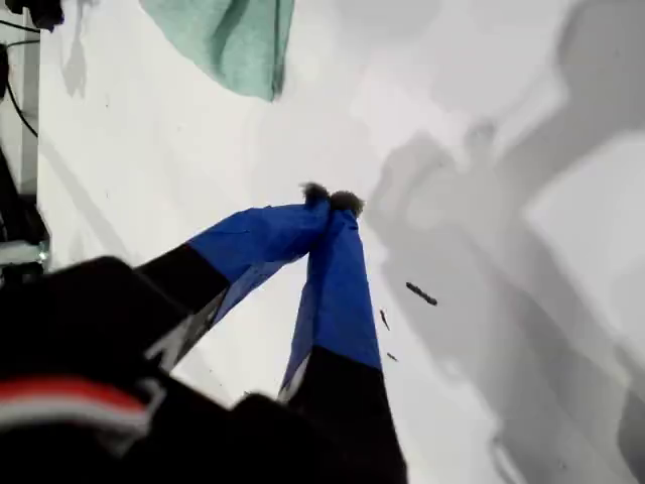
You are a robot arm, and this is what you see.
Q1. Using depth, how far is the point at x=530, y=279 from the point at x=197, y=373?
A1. 9.1 inches

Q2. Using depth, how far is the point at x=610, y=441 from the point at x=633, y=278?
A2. 2.1 inches

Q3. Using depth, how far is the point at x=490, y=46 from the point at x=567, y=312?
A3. 3.8 inches

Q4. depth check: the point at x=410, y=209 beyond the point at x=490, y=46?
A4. Yes

